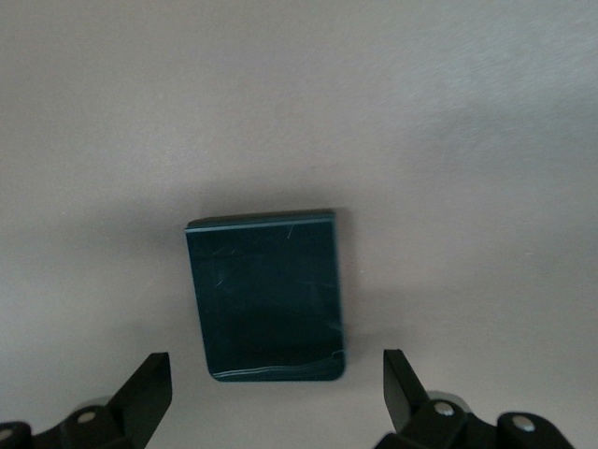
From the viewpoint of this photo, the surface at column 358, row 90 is sixteen centimetres away.
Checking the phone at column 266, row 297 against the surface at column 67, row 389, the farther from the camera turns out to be the surface at column 67, row 389.
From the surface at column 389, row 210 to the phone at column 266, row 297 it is seven centimetres.
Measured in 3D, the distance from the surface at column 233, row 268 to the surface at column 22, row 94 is fourteen centimetres.
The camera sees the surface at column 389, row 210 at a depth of seventeen centimetres.
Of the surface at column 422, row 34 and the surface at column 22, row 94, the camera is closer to the surface at column 422, row 34.
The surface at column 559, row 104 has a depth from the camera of fifteen centimetres.
